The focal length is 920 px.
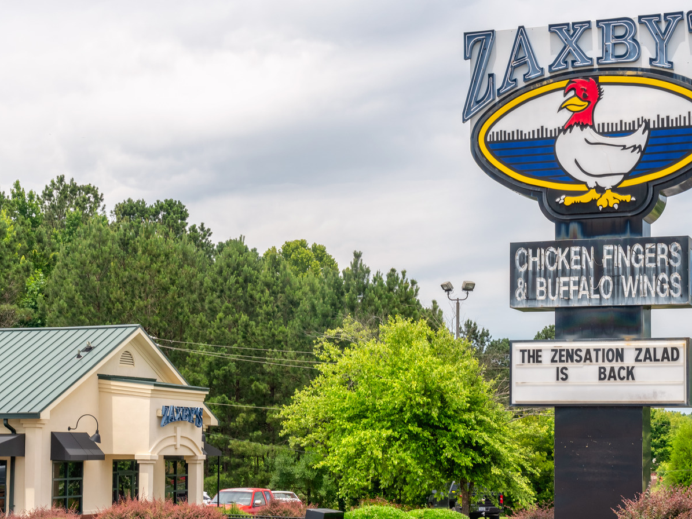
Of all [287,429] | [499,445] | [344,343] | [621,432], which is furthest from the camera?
[344,343]

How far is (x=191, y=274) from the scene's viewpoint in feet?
193

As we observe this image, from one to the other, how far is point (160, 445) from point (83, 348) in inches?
157

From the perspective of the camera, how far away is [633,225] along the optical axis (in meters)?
21.2

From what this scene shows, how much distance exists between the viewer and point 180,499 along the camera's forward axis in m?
31.0

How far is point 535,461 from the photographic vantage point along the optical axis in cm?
3999

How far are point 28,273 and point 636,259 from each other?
50.4 metres

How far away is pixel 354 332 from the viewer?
44289mm

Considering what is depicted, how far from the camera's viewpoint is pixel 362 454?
31.7 m

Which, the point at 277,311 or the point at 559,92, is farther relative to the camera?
the point at 277,311

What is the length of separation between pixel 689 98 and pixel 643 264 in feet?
13.4

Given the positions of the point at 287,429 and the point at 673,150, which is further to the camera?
the point at 287,429

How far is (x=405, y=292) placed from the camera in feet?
171

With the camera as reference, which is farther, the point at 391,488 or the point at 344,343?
the point at 344,343

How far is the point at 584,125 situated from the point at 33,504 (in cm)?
1777

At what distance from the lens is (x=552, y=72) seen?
73.7 ft

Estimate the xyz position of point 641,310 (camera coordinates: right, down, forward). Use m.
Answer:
(6.72, 1.16, 20.72)

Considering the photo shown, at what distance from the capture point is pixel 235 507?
30840mm

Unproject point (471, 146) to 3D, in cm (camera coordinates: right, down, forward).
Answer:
(316, -284, 2306)

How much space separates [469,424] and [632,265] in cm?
1274

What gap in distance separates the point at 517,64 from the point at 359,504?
20.4 metres

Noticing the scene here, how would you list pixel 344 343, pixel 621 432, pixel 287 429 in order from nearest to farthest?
pixel 621 432
pixel 287 429
pixel 344 343

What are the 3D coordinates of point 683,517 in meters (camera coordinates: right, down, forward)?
(6.40, 4.90, 17.30)
